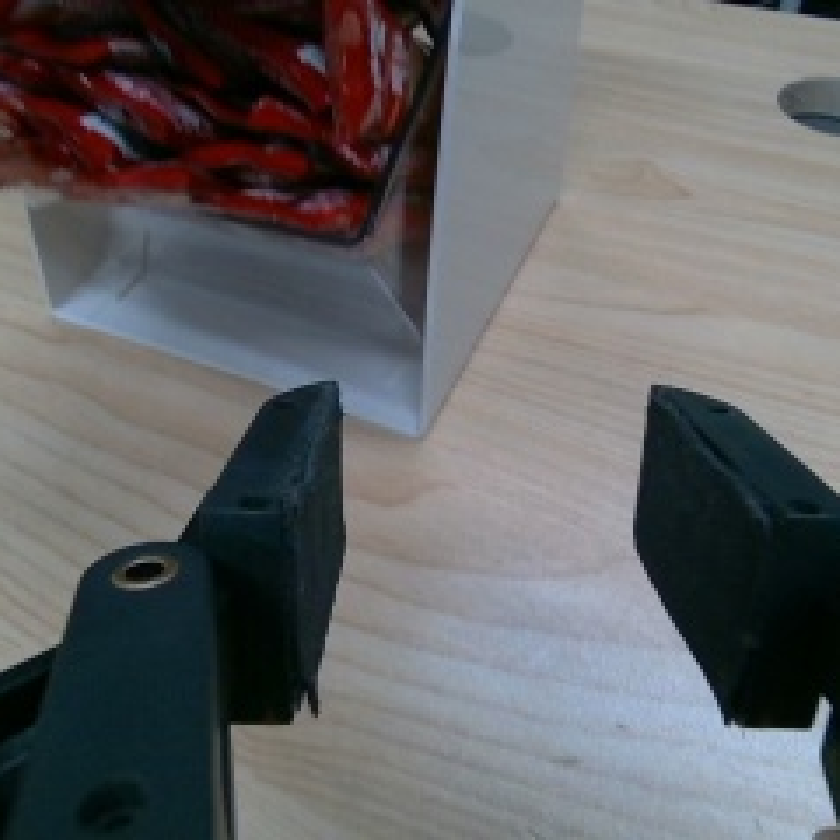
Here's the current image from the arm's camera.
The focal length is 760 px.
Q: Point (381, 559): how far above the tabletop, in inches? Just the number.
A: 0.0
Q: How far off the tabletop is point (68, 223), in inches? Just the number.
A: 1.0
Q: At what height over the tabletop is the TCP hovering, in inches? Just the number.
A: 3.1
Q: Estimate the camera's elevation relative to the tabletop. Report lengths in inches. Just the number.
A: 6.8
